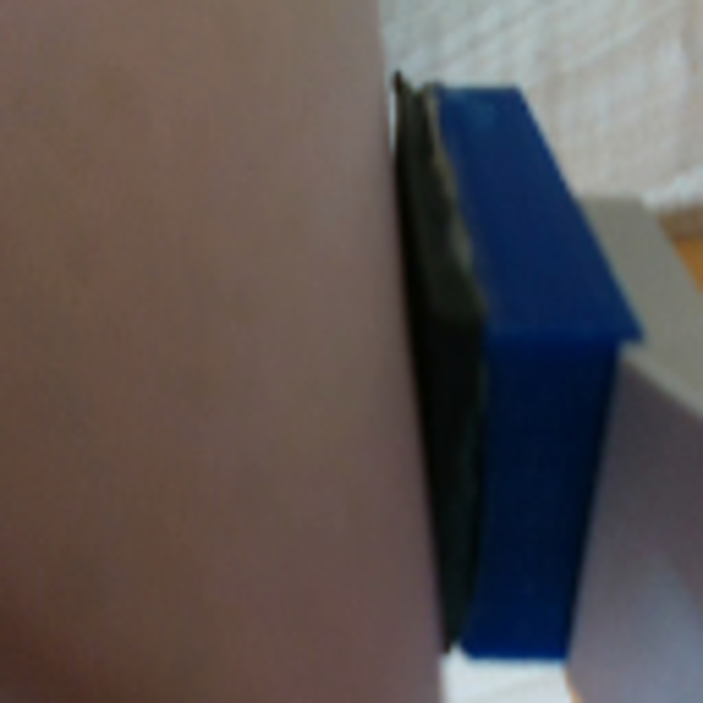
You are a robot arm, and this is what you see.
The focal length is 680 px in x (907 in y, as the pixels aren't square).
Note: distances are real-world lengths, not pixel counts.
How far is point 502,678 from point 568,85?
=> 326 mm
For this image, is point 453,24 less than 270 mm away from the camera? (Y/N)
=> N
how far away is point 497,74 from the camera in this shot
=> 448 mm
